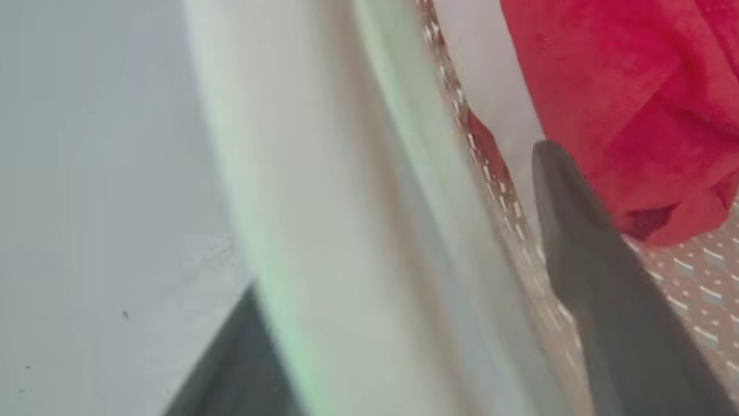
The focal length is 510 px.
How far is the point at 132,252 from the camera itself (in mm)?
246

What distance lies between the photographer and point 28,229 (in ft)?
0.81

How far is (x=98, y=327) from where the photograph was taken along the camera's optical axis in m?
0.26

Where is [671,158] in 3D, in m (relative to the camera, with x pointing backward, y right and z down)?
(-0.179, 0.114, -0.017)

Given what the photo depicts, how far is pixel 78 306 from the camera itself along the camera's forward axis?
0.843ft

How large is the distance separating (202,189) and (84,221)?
0.173 ft

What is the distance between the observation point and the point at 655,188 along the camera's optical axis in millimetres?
181

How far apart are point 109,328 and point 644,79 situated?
0.25 meters

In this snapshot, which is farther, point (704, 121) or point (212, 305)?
point (212, 305)

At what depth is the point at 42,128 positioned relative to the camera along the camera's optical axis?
0.23m

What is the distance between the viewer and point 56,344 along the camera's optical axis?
26.3 cm

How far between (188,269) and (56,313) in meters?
0.06

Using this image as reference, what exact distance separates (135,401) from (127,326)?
0.04m

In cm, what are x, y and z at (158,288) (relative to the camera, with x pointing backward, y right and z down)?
(-25.0, -9.0, 3.4)

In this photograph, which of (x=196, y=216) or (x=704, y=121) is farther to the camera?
(x=196, y=216)

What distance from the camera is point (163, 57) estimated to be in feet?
0.70
